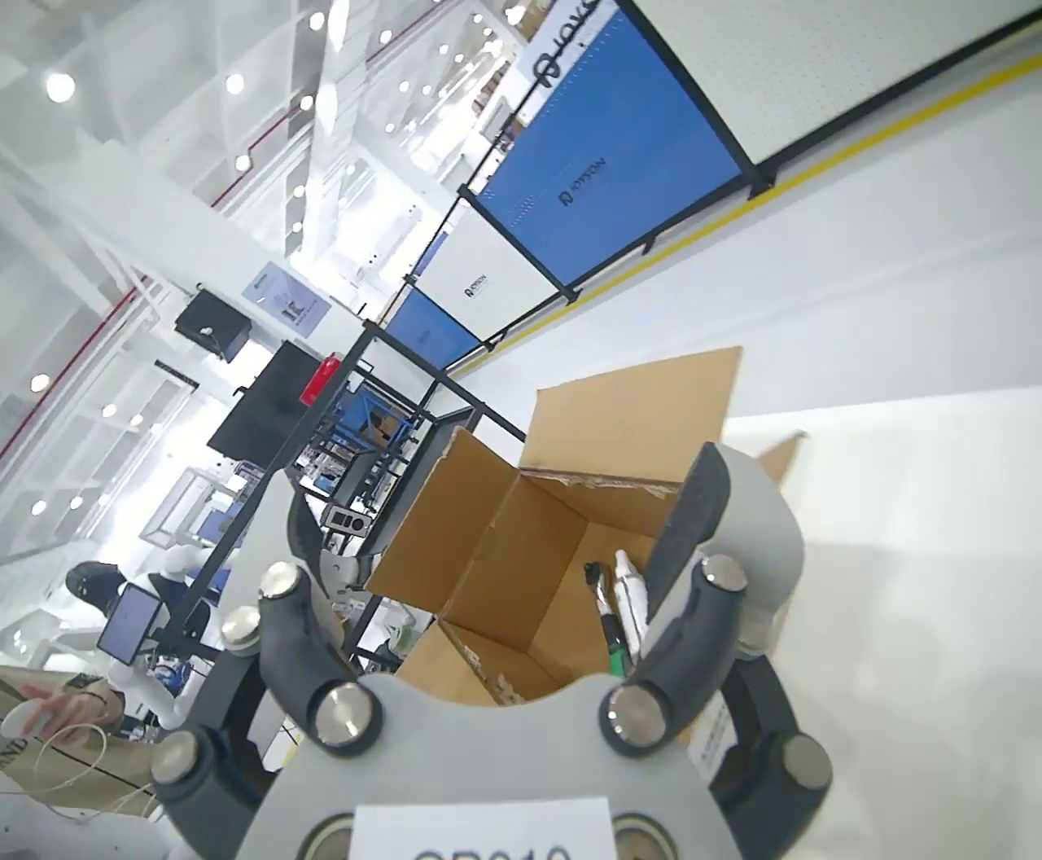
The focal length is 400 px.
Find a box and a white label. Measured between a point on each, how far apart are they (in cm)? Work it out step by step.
Box: pixel (493, 545), depth: about 54.0 cm
White label: pixel (555, 828), depth: about 4.7 cm
Offset in the image plane: about 11.0 cm
Depth offset = 54.0 - 4.7 = 49.3 cm
Straight-line distance = sqrt(offset in the image plane^2 + depth offset^2) = sqrt(11.0^2 + 49.3^2) = 50.5 cm
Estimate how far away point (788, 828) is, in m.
0.054
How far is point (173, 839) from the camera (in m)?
0.446
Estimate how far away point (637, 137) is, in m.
1.873
